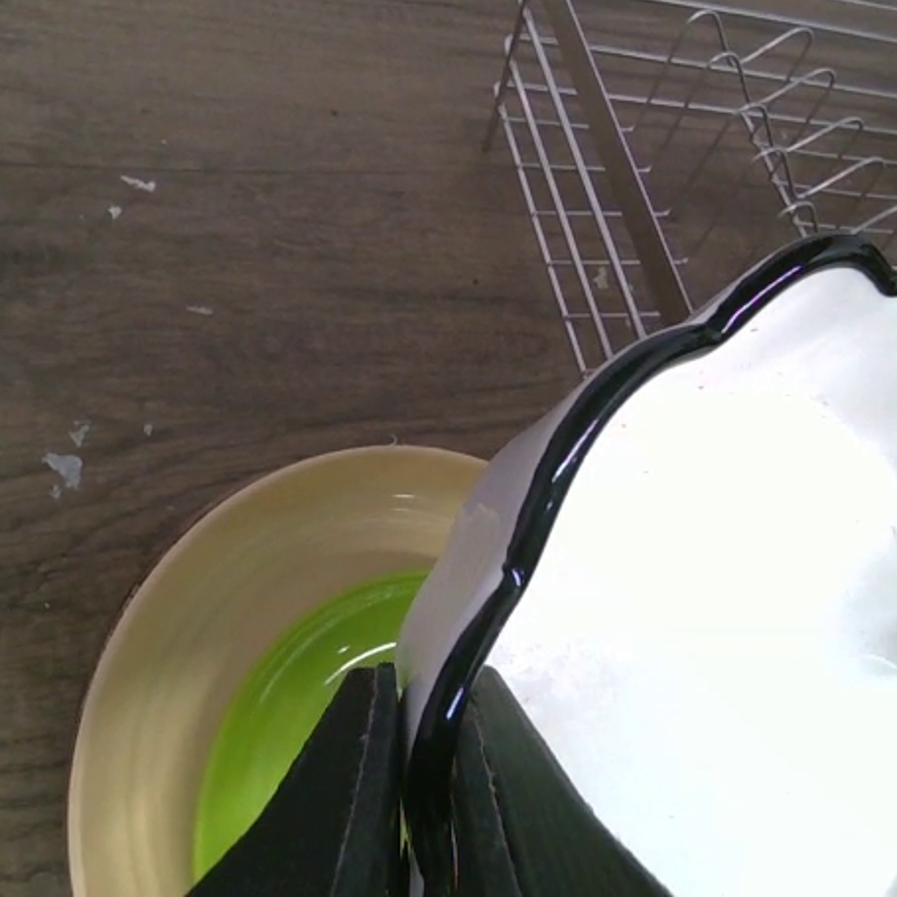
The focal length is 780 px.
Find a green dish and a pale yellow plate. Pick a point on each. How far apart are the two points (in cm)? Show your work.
Green dish: pixel (347, 631), depth ≈ 23.7 cm
Pale yellow plate: pixel (336, 521), depth ≈ 25.6 cm
Difference across the image ≈ 3.2 cm
Depth difference = 25.6 - 23.7 = 1.9 cm
Straight-line distance = √(difference across the image² + depth difference²) = √(3.2² + 1.9²) = 3.7 cm
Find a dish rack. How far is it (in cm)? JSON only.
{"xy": [730, 119], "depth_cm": 49.7}
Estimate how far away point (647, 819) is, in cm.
13.3
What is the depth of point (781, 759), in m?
0.141
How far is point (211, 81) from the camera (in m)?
0.385
